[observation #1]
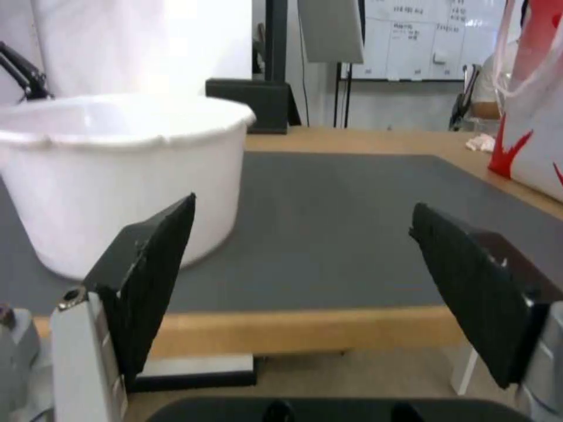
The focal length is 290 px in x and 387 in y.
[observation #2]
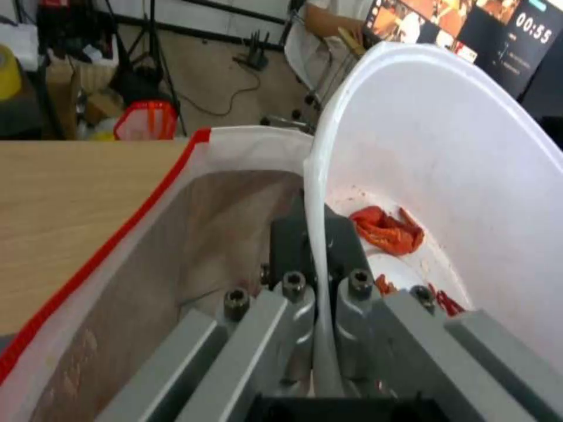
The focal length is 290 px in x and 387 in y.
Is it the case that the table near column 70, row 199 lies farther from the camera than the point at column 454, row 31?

No.

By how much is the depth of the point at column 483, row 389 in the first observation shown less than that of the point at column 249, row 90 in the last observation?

1.369 m.

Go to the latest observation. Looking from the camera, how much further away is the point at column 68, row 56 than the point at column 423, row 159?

1.436 m.

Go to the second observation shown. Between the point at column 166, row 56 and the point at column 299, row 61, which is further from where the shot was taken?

The point at column 166, row 56.

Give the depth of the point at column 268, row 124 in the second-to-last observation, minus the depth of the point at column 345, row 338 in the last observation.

0.622 m.

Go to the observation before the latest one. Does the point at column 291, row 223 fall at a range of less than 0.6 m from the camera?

Yes.

